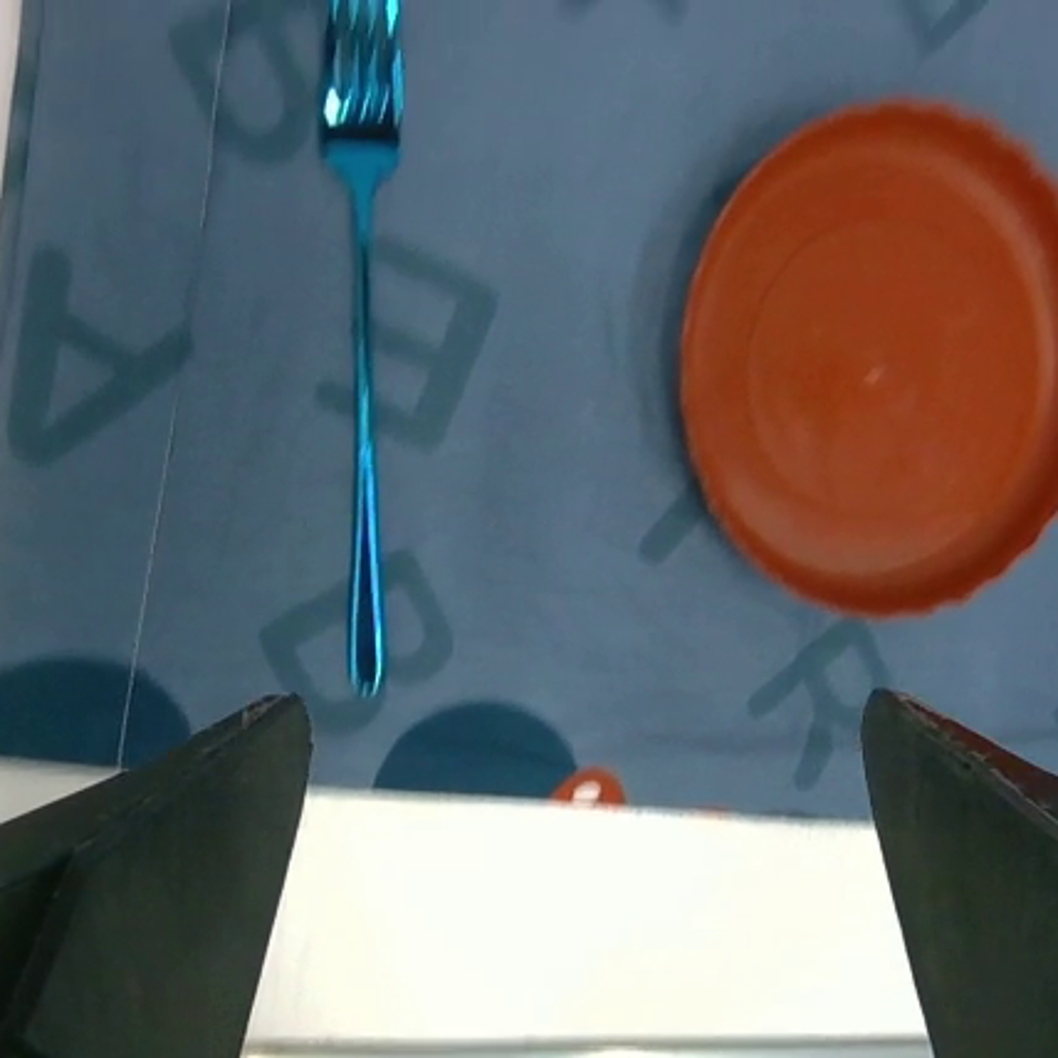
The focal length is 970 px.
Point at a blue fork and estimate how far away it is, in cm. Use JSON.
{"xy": [362, 372], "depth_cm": 30.0}
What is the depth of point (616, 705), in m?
0.339
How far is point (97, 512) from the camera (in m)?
0.284
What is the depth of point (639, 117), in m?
0.315
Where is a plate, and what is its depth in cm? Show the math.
Position in the image: (891, 354)
Opposite edges: (892, 102), (892, 616)
Size in the image = 616 - 102 = 514 px
Physical size ≈ 17.8 cm
Distance from the camera = focal length * physical size / size in the image = 970 * 17.8 / 514 = 33.6 cm
